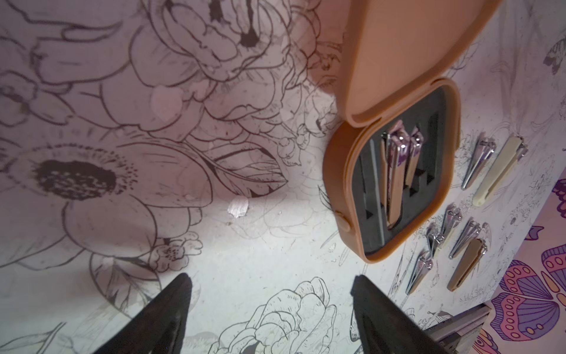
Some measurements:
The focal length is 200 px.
[request] What's the distance from my viewpoint to the spot at pixel (x=154, y=106)? Tell me briefly.
[reply] 3.2 inches from the camera.
[request] is the spot at pixel (x=131, y=266) nearer to camera compared to the spot at pixel (x=42, y=150)
Write 1 for yes and 0 for no.
[reply] 0
[request] What's the depth of the spot at pixel (x=219, y=286) in this frame? Tell me briefly.
[reply] I'd say 4.7 inches.
[request] How far does the spot at pixel (x=154, y=106) sit from the spot at pixel (x=279, y=218)? Tell me briefly.
[reply] That's roughly 3.4 inches.
[request] How far does the spot at pixel (x=398, y=152) lie from the point of view of this shot? Tell me briefly.
[reply] Estimated at 4.9 inches.
[request] Is the gap between the camera and the spot at pixel (x=279, y=218) smaller than 3.2 inches? Write 1 for yes and 0 for no.
[reply] 0
[request] Please report the distance between the lens and the spot at pixel (x=49, y=129). Tell me briefly.
[reply] It's roughly 2.7 inches from the lens.
